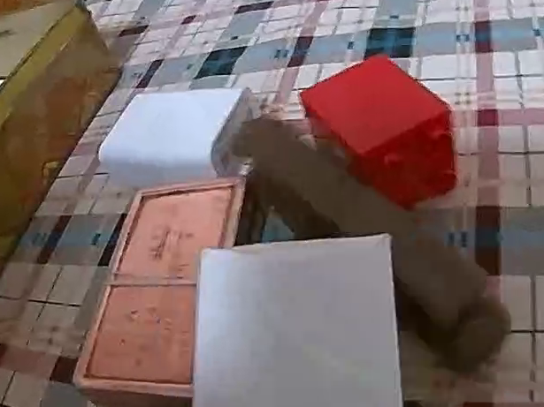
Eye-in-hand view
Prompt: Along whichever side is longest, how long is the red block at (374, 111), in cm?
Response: 4.9 cm

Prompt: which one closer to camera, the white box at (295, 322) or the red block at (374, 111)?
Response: the white box

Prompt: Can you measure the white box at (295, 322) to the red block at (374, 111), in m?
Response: 0.073 m

